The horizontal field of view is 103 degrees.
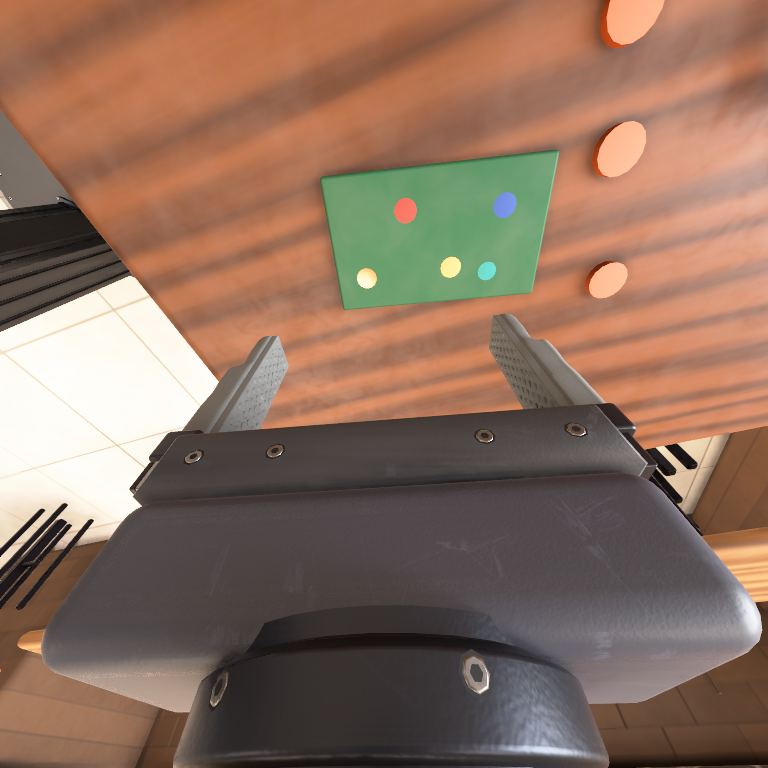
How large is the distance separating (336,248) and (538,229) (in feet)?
0.620

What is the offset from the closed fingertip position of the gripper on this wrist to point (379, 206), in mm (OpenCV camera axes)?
(-5, -135, 106)

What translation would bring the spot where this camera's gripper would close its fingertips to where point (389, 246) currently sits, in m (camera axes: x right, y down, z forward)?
(0.005, -0.108, 0.125)

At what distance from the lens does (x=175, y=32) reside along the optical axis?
0.212m

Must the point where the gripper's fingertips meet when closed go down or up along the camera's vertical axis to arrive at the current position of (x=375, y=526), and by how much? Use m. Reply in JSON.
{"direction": "down", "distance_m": 0.049}

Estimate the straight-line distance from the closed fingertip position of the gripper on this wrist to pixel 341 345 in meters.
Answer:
0.203

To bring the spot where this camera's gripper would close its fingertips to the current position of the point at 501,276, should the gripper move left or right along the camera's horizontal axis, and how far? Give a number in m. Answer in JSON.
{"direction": "right", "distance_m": 0.118}

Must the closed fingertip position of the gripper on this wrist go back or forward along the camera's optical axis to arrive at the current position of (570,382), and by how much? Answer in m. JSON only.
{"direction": "back", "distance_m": 0.060}

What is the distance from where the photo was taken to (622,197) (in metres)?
0.270

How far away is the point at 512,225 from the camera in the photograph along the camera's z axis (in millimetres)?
277

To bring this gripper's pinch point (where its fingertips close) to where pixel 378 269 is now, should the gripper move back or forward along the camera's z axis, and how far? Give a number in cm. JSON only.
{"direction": "forward", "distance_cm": 13.8}

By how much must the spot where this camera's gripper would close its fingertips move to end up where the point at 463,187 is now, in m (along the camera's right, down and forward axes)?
(0.068, -0.147, 0.098)

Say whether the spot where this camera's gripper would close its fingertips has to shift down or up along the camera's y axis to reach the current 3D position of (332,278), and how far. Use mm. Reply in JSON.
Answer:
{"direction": "up", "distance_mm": 86}

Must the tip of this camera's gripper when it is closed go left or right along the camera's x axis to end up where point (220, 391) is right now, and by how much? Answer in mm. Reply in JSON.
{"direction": "left", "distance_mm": 66}

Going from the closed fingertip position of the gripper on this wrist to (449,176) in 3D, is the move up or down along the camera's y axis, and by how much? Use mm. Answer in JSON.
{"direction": "up", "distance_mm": 153}

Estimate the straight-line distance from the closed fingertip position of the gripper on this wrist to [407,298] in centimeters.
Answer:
17.1

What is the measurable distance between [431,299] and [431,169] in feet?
0.368

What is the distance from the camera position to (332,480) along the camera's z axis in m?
0.065

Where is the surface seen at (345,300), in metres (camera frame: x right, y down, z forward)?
(-0.041, -0.088, 0.319)
